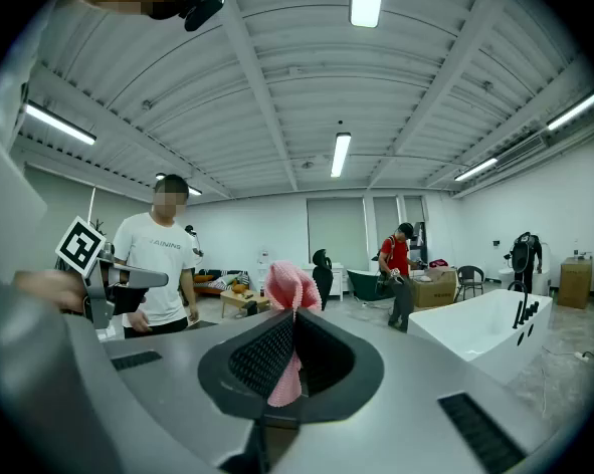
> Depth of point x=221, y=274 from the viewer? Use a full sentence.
The range from the camera to point x=221, y=274 is 385.9 cm.
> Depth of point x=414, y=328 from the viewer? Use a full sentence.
The range from the camera to point x=414, y=328 is 94.0 cm.
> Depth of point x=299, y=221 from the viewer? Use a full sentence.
The range from the camera to point x=299, y=221 is 392.7 cm.
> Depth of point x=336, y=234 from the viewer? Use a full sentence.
The range from the camera to point x=336, y=234 is 387.8 cm.
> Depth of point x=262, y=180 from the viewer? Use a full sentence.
The range from the camera to point x=262, y=180 is 352.8 cm.
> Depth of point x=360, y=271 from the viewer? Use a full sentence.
The range from the camera to point x=360, y=271 is 344.4 cm.
